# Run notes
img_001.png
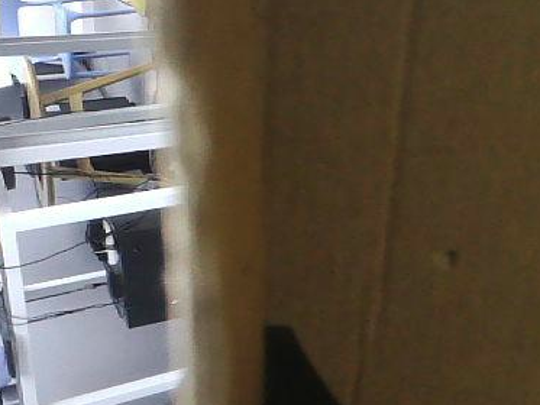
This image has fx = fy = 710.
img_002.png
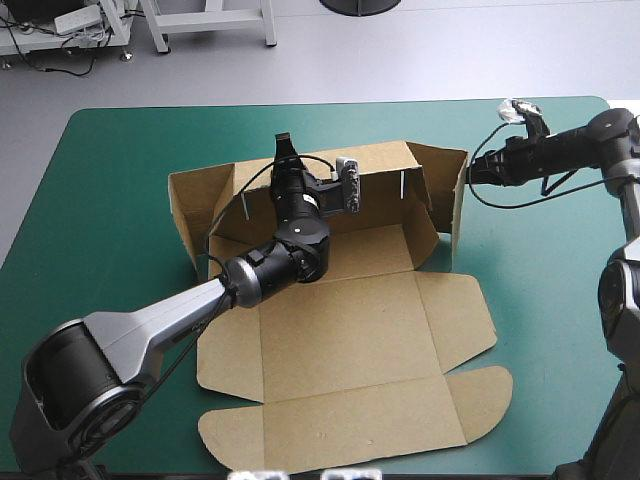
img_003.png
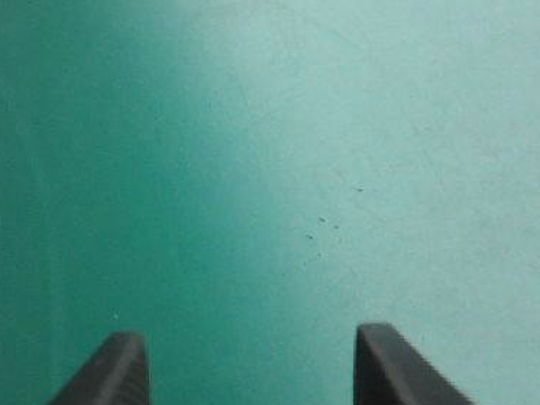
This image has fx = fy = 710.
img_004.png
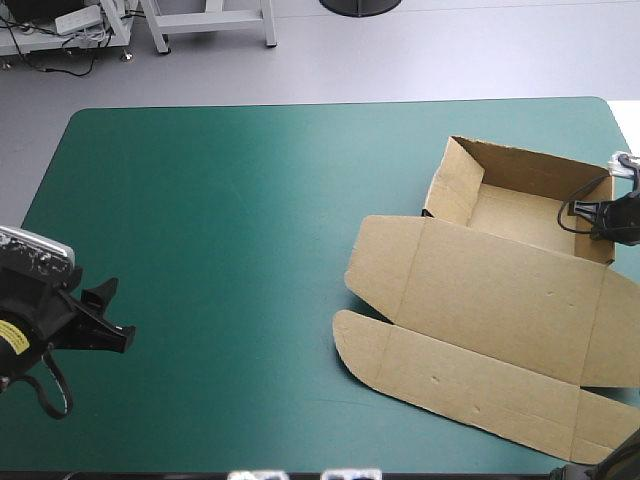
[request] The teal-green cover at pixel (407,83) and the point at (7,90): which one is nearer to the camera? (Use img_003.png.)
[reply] The teal-green cover at pixel (407,83)
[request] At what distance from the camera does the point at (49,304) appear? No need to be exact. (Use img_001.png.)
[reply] ~2.6 metres
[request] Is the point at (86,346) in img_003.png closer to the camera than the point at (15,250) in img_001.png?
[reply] Yes
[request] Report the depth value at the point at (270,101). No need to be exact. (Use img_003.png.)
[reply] ~0.5 metres
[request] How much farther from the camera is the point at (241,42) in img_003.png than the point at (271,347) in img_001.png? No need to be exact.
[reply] 0.4 metres
